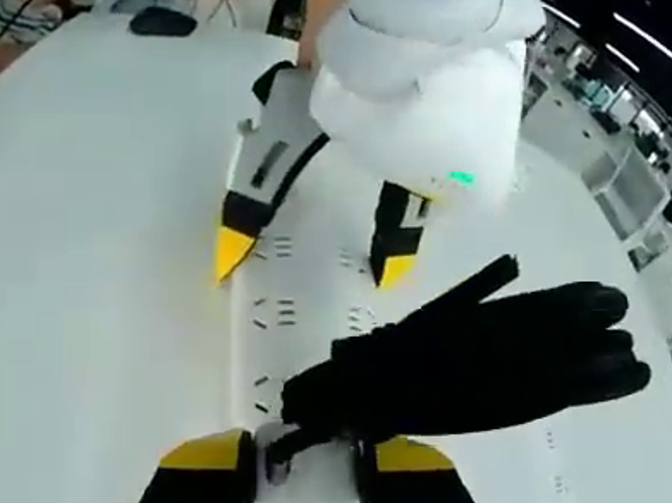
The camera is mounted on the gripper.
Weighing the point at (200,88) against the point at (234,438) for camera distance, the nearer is the point at (234,438).
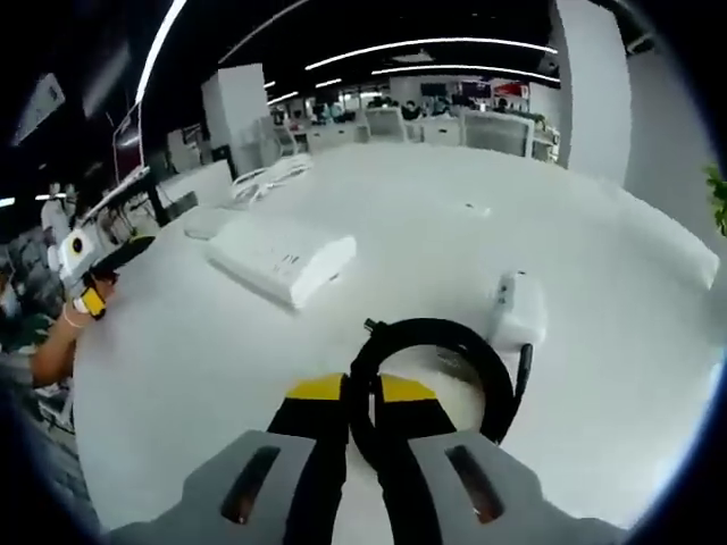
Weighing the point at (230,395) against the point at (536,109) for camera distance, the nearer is the point at (230,395).
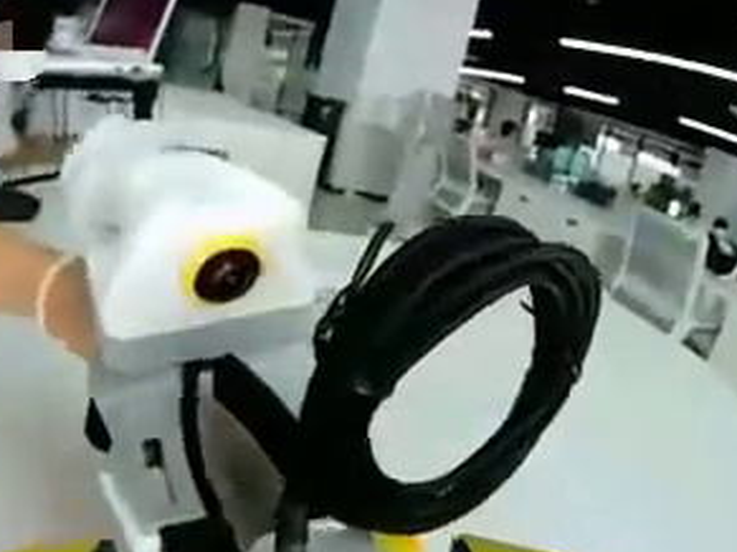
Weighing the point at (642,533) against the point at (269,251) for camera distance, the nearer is the point at (269,251).
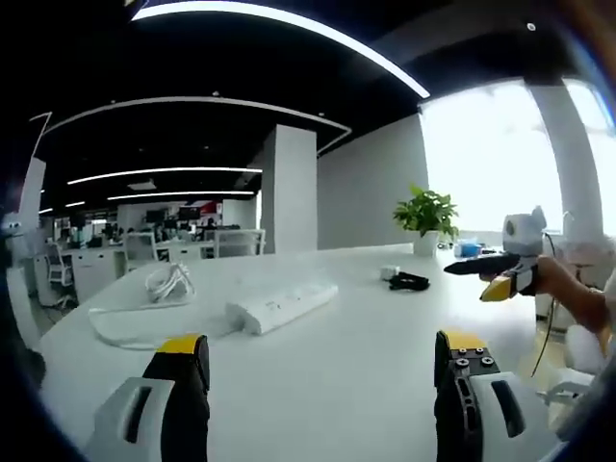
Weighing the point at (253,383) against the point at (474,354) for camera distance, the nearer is the point at (474,354).
